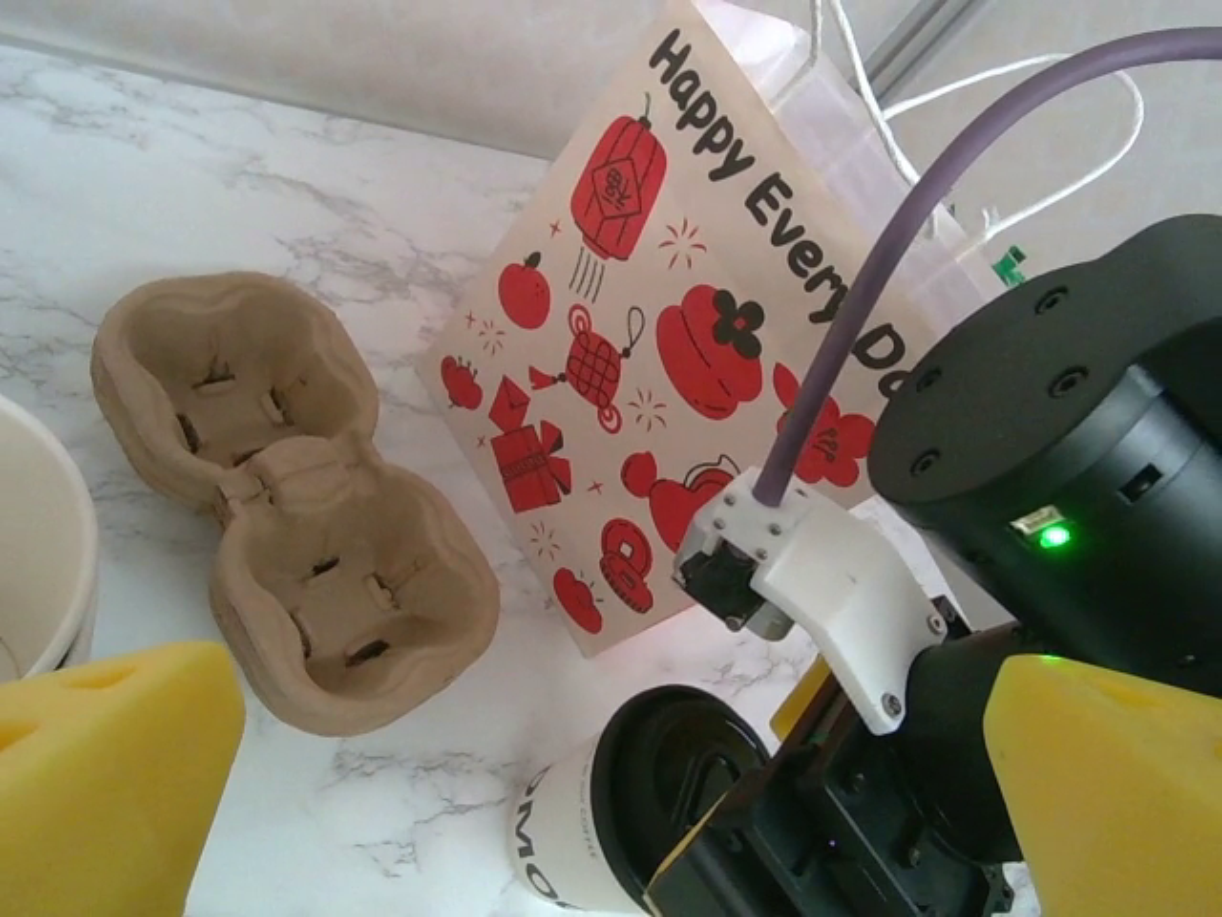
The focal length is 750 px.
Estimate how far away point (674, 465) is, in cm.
35.2
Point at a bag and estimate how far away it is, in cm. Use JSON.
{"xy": [667, 325], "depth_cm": 33.2}
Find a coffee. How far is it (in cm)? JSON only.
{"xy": [575, 831], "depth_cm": 28.9}
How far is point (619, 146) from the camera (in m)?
0.326
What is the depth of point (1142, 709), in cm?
7.5
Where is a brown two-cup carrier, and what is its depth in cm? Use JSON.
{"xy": [287, 499], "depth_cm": 31.0}
